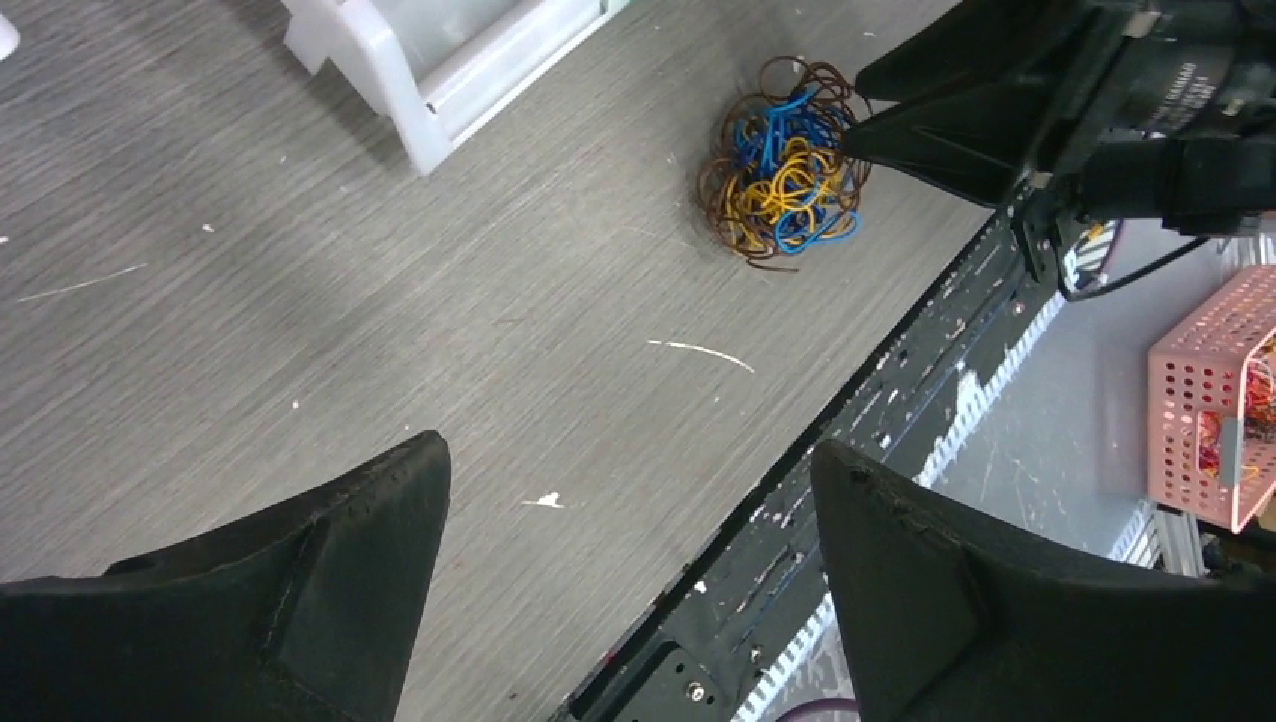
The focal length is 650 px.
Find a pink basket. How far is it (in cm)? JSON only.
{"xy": [1198, 360], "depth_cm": 64.5}
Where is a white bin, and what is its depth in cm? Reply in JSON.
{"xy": [444, 38], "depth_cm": 26.6}
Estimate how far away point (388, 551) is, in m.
0.112
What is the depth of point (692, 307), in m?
0.360
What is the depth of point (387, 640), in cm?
11.1
